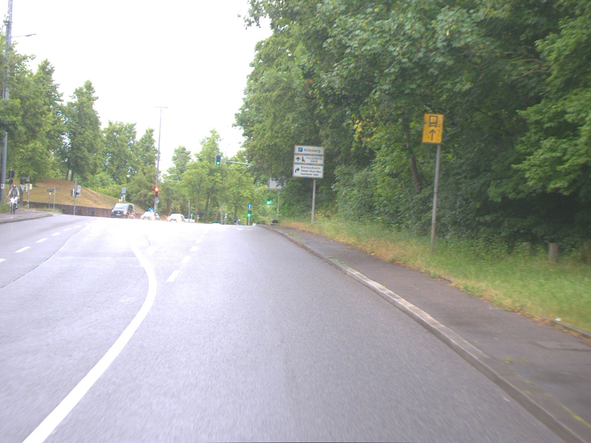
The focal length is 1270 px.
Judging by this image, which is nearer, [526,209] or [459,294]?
[459,294]

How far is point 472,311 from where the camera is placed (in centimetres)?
1598

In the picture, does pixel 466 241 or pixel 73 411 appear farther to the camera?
pixel 466 241

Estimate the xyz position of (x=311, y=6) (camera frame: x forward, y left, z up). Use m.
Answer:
(28.51, -0.36, 4.83)

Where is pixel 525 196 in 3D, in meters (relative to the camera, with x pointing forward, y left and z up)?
(26.22, -4.78, 0.52)

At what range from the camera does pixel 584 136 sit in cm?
2391

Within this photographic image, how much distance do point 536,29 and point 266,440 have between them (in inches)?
824

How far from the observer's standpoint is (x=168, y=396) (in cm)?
958

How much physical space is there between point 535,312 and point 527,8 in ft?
41.2

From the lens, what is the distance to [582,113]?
71.9 feet

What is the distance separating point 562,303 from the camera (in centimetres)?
1559

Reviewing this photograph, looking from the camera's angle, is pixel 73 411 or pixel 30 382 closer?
pixel 73 411

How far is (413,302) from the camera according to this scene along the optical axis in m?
17.2

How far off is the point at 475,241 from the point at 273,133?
36.3 metres

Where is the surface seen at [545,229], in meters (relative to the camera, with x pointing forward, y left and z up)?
(26.84, -5.30, -0.18)

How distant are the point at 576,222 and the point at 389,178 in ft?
43.3

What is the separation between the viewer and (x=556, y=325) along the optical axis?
1461cm

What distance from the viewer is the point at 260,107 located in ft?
238

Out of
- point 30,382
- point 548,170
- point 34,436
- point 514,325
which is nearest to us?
point 34,436

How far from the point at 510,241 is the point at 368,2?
20.3 ft

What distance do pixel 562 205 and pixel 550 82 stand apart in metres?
2.69

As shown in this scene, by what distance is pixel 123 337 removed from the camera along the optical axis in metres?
13.2

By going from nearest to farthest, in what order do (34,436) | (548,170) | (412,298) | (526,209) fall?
(34,436) → (412,298) → (548,170) → (526,209)
